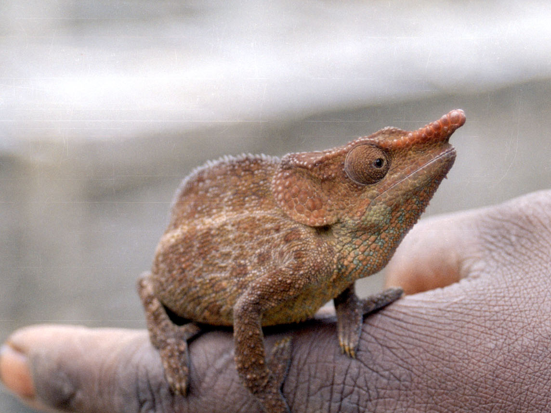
Question: How much distance separates the camera from the brown chameleon at (286, 245)?
Answer: The depth is 17 centimeters.

